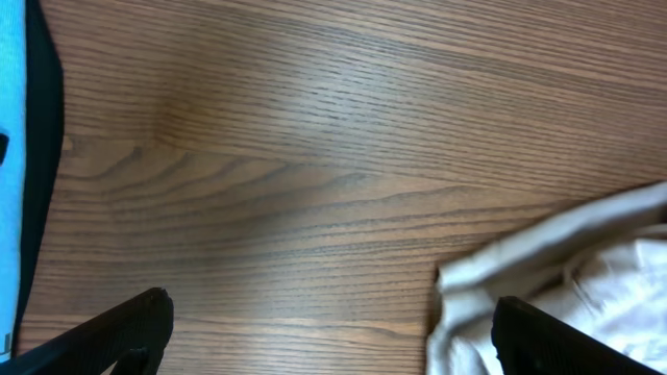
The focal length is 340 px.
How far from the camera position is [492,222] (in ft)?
0.890

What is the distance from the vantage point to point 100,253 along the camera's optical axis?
0.224 m

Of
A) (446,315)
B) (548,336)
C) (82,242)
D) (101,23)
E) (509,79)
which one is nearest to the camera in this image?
(548,336)

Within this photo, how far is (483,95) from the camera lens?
243 millimetres

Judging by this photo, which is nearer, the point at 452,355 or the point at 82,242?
the point at 82,242

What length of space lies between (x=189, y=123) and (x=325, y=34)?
0.339 ft

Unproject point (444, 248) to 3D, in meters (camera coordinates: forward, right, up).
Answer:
(0.269, 0.088, -0.048)

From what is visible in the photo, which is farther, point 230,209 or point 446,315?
point 446,315

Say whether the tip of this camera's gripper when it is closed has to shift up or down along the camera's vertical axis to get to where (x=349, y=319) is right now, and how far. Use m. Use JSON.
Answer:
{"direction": "down", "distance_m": 0.071}

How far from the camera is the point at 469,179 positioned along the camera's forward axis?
0.258 m

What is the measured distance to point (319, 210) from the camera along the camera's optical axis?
243 millimetres

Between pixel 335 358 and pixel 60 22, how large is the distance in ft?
0.963

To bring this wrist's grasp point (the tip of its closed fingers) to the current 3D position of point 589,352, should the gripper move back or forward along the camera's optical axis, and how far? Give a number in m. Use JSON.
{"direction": "back", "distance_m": 0.033}

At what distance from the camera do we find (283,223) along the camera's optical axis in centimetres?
24.1

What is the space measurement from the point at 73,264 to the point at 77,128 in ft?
0.296

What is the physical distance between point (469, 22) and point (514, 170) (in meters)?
0.115

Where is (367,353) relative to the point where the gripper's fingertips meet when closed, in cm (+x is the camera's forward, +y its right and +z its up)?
(18.6, 2.8, -10.4)

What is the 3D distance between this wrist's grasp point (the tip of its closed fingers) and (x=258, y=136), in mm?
153

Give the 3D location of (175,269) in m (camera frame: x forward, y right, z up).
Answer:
(0.235, -0.111, -0.056)

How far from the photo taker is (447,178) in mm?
255

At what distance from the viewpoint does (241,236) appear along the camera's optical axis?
0.238m

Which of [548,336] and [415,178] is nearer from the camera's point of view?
[548,336]

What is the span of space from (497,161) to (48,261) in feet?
1.057

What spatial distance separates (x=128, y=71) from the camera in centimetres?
20.0

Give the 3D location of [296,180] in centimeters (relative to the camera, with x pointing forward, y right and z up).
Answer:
(23.5, -2.6, 0.6)

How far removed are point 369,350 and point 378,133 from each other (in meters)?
0.179

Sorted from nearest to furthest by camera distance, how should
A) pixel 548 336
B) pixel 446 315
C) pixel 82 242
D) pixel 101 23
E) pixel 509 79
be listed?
pixel 548 336 < pixel 101 23 < pixel 82 242 < pixel 509 79 < pixel 446 315
